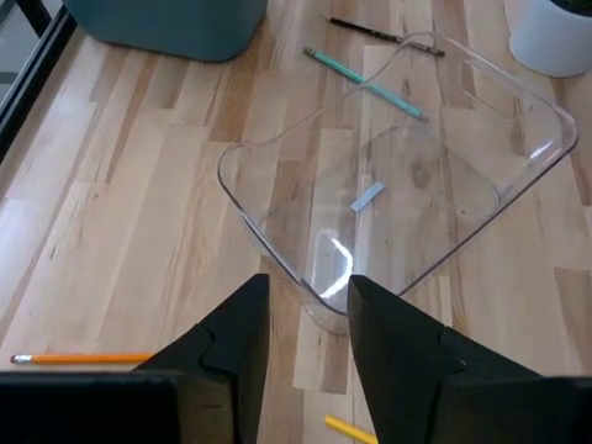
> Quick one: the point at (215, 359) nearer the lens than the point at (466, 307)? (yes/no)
yes
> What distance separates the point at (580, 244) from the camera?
0.388 m
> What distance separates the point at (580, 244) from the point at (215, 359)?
0.432 m
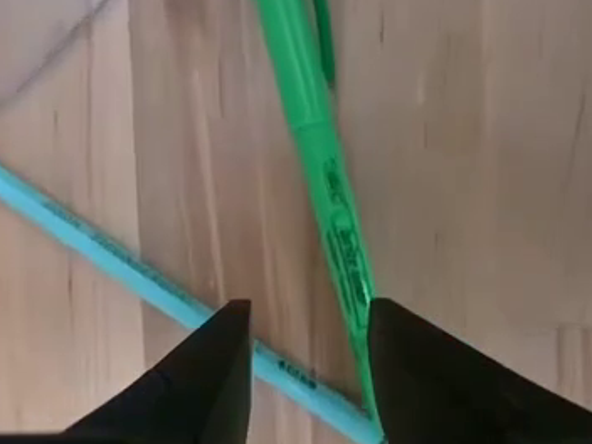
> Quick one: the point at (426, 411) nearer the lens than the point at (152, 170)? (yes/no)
yes
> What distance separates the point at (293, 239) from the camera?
0.143 m
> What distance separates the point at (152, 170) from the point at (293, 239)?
0.042 m
